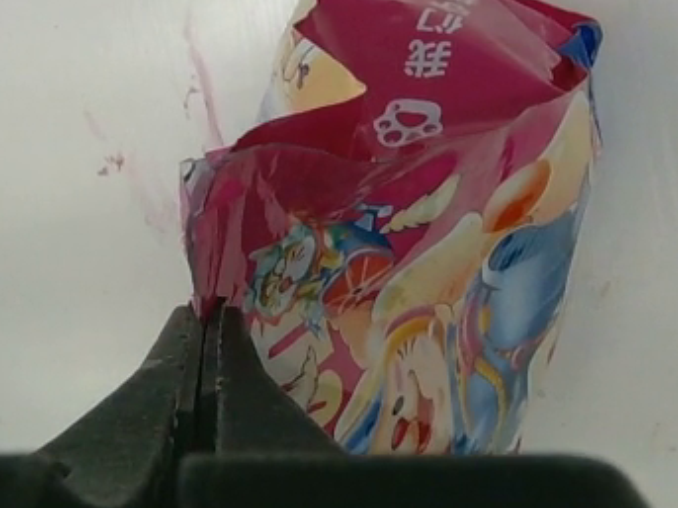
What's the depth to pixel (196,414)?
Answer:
Close to 9.4 cm.
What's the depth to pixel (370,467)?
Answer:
Close to 3.5 cm.
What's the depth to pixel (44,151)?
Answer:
Close to 52.3 cm.
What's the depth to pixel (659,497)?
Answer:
Close to 45.7 cm.
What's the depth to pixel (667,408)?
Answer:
Close to 43.7 cm.
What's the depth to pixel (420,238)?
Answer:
Close to 19.4 cm.
